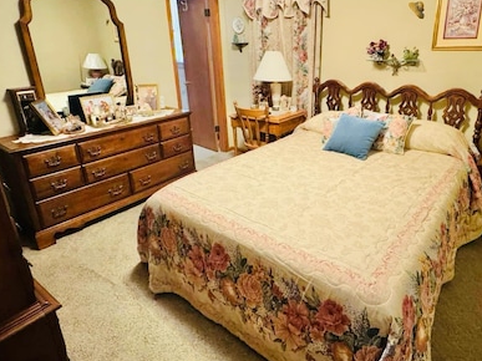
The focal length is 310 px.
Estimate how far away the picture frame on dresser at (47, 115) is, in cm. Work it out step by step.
Opposite edges: (36, 100), (61, 133)
Physical span ≈ 32.7 cm
Apparent span = √((61 − 36)² + (133 − 100)²) = 41 px
Depth = focal length × physical span ÷ apparent span = 310 × 32.7 ÷ 41 = 247.2 cm
